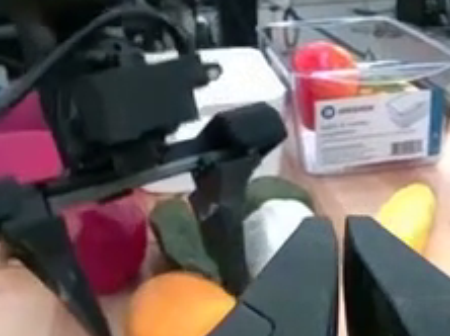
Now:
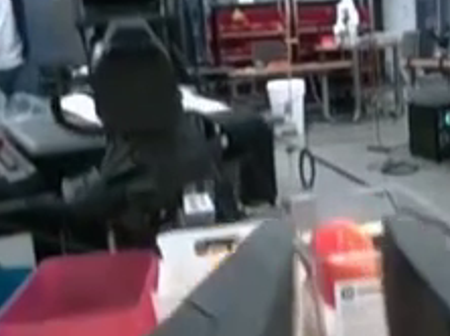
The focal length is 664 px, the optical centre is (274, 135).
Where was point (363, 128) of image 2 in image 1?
out of view
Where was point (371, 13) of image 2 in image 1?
out of view
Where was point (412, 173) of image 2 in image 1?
[396, 37]
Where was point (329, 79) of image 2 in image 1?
out of view
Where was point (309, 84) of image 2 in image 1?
out of view
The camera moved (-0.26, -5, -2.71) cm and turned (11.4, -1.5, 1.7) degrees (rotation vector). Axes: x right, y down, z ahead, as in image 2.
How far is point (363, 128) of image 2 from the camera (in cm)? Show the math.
Match in image 1: out of view, so can't triangulate
Estimated depth: about 552.1 cm
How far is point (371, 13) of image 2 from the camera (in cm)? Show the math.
Match in image 1: out of view, so can't triangulate
Estimated depth: about 542.0 cm
